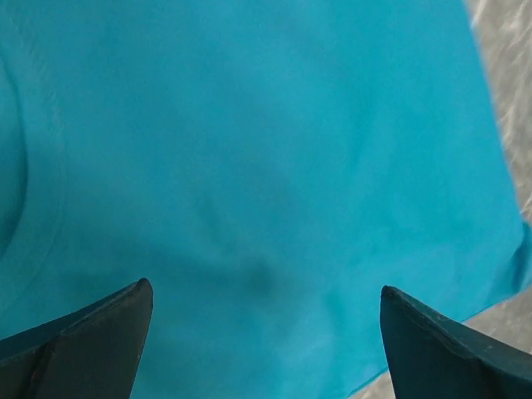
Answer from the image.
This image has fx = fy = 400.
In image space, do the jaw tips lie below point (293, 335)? No.
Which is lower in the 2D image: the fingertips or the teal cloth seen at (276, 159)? The fingertips.
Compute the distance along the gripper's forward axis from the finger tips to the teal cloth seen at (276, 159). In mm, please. 88 mm forward.
